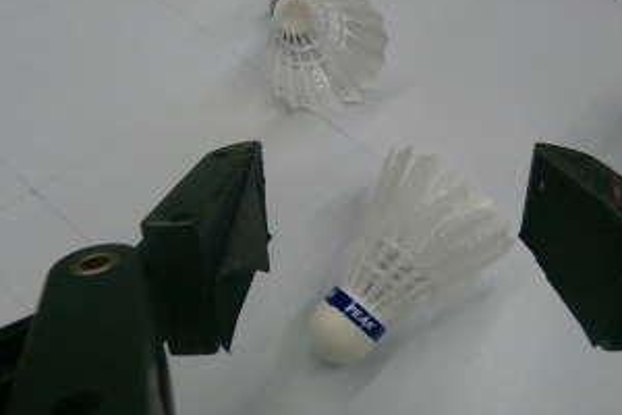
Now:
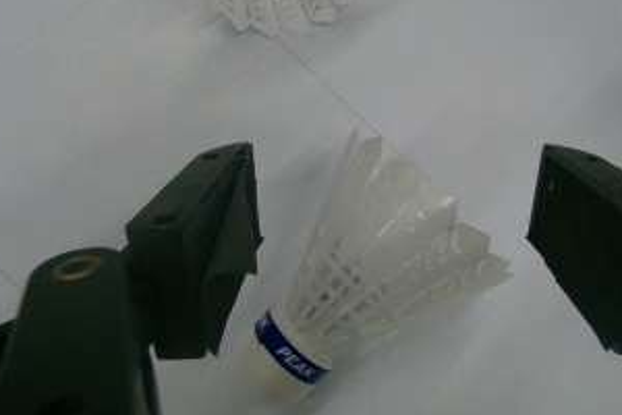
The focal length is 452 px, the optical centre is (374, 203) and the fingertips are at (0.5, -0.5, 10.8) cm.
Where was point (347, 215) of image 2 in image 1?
[390, 203]
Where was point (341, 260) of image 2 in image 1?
[390, 234]
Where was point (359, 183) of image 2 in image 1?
[397, 179]
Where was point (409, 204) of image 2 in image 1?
[435, 182]
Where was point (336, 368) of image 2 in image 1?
[390, 335]
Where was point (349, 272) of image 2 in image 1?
[396, 240]
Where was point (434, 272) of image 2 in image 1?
[458, 231]
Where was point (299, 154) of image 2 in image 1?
[343, 190]
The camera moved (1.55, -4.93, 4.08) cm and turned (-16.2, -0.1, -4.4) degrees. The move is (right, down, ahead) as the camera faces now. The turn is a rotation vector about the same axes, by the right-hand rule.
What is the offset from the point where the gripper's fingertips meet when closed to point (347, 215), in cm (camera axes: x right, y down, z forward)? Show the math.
In image 1: (390, 203)
Lens distortion: small
With the camera's turn undone = (390, 203) rotated by (16.2, 0.1, 4.4) degrees = (396, 73)
Parallax in y = 73 - 215 = -142 px
Pixels from centre = 73 - 203 = -130 px
Depth = (focal length * move down - pixels from centre * move ahead) / parallax = (452 * (-4.93) - (-130) * 4.08) / (-142) = (-2228.36 - (-530.4)) / (-142) = -1697.96 / (-142) = 12.0 cm
Right of the camera = (x - centre x) * depth / focal length = (347 - 374) * 12.0 / 452 = -0.7 cm
Down from the camera = (y - centre y) * depth / focal length = (215 - 203) * 12.0 / 452 = 0.3 cm
From the fingertips = (right, down, depth) - fingertips = (-0.7, 0.3, 12.0) - (0.5, -0.5, 10.8) = (-1.2, 0.8, 1.2) cm
Between the fingers? maybe
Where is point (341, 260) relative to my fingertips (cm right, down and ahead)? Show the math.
In image 1: (390, 234)
Lens distortion: small
With the camera's turn undone = (390, 234) rotated by (16.2, 0.1, 4.4) degrees = (394, 106)
Parallax in y = 106 - 260 = -154 px
Pixels from centre = 106 - 203 = -97 px
Depth = (focal length * move down - pixels from centre * move ahead) / parallax = (452 * (-4.93) - (-97) * 4.08) / (-154) = (-2228.36 - (-395.76)) / (-154) = -1832.6 / (-154) = 11.9 cm
Right of the camera = (x - centre x) * depth / focal length = (341 - 374) * 11.9 / 452 = -0.9 cm
Down from the camera = (y - centre y) * depth / focal length = (260 - 203) * 11.9 / 452 = 1.5 cm
From the fingertips = (right, down, depth) - fingertips = (-0.9, 1.5, 11.9) - (0.5, -0.5, 10.8) = (-1.4, 2.0, 1.1) cm
Between the fingers? no
